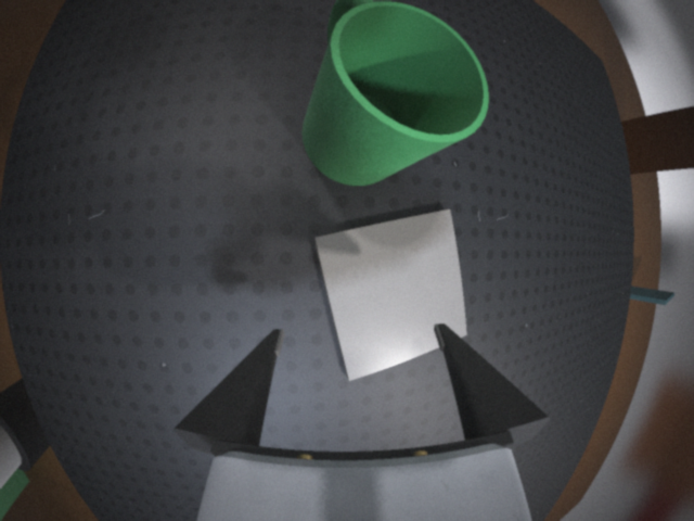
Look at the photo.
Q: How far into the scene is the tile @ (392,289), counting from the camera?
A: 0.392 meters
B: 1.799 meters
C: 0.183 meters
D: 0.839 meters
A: C
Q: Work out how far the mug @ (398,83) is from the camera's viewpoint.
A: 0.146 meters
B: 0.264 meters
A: A
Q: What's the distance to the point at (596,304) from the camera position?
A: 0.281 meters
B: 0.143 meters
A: A
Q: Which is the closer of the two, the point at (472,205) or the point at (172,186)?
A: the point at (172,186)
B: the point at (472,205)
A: A
